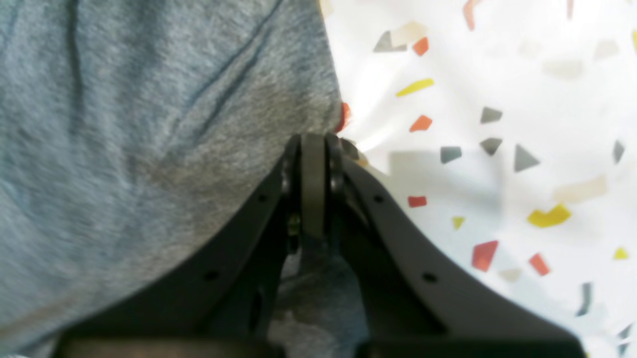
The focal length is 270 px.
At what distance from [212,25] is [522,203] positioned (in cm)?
14.7

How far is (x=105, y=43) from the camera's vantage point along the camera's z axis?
114 millimetres

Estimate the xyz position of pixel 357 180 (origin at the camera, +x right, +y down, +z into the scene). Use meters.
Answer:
(0.013, 0.000, 0.090)

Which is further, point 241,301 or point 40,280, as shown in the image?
point 40,280

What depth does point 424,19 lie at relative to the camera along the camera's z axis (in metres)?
0.109

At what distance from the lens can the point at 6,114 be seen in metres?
0.120

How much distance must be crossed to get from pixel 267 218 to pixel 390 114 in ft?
0.237

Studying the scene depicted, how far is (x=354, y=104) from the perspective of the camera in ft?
0.385

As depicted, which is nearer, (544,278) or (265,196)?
(265,196)

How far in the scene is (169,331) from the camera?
4.5 cm

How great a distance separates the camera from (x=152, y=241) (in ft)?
0.413

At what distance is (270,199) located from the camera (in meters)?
0.083

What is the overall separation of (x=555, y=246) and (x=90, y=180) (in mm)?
204

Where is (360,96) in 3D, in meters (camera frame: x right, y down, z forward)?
(0.018, -0.036, 0.118)

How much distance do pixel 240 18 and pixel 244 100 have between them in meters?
0.033

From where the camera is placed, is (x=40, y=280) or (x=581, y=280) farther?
(x=40, y=280)

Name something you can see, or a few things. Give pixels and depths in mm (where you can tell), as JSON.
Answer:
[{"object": "table", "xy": [497, 149]}, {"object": "t-shirt", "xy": [125, 149], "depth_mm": 120}]

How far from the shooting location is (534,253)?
0.371 feet
